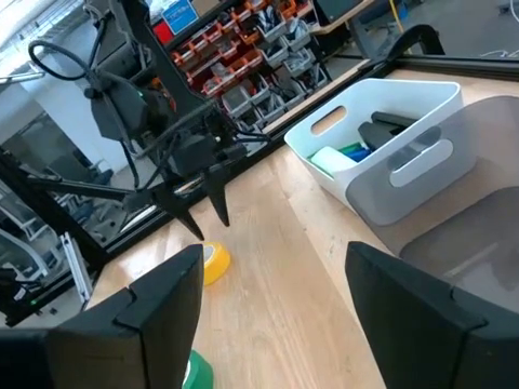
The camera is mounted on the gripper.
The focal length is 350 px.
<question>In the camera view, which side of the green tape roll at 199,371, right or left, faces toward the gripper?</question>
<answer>right</answer>
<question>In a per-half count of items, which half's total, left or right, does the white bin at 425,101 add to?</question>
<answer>right</answer>
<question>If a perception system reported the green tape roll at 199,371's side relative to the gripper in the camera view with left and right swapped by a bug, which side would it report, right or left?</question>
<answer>right</answer>
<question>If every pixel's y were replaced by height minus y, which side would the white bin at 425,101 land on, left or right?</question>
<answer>right</answer>
